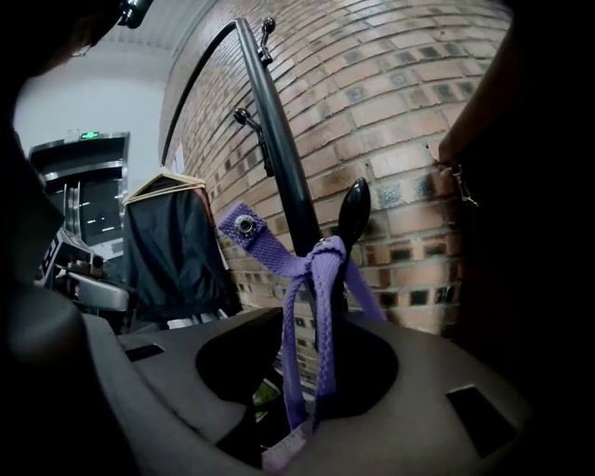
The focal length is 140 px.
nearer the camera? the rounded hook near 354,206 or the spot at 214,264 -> the rounded hook near 354,206
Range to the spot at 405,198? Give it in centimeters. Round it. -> 24 cm
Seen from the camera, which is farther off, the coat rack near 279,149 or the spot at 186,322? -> the spot at 186,322
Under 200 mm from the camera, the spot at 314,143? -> no
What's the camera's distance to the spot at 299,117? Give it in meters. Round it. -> 0.31 m
